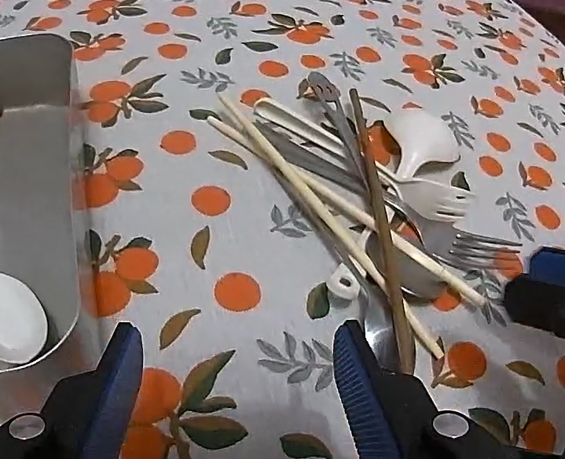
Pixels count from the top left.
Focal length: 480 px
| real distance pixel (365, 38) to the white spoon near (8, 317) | 34.8 centimetres |
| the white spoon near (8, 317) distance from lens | 18.7 centimetres |
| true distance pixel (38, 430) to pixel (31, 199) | 19.5 centimetres |
